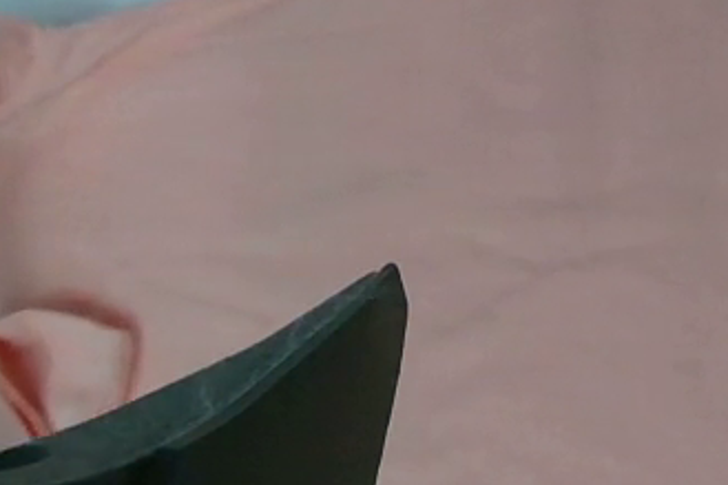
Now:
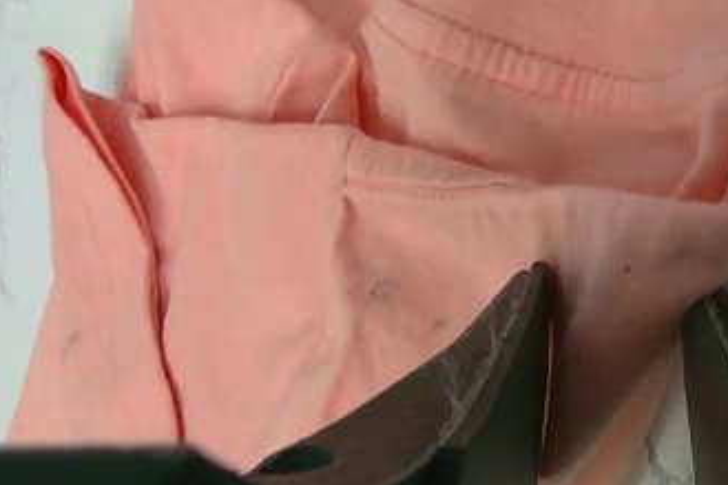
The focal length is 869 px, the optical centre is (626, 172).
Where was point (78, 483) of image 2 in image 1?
on the gripper
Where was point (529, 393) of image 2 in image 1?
on the gripper
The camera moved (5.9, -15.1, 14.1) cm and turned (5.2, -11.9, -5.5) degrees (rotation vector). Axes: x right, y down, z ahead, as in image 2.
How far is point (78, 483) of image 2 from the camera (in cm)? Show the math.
Same point in image 1: it moves with the camera, so can't triangulate
Depth by eye ≈ 3.4 cm
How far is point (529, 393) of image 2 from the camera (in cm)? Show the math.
Same point in image 1: it moves with the camera, so can't triangulate
Depth by eye ≈ 11.9 cm
